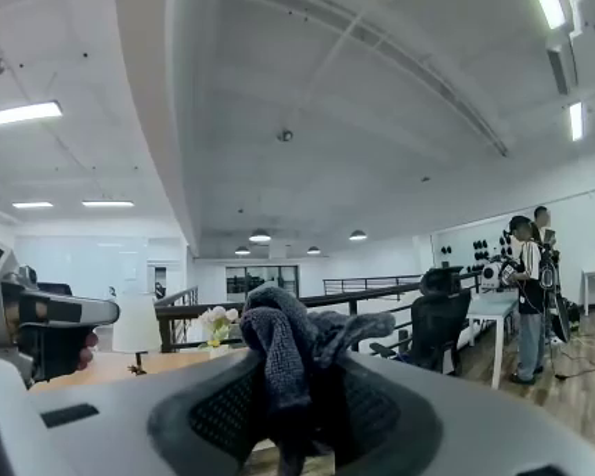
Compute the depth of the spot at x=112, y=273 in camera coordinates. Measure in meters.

4.06 meters

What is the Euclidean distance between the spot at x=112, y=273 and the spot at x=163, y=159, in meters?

4.46 meters

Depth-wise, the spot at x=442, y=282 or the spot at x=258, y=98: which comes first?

the spot at x=442, y=282

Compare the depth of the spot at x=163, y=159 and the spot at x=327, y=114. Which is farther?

the spot at x=327, y=114

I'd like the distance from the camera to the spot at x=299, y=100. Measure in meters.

2.61 meters

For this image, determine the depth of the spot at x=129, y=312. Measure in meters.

0.53 meters

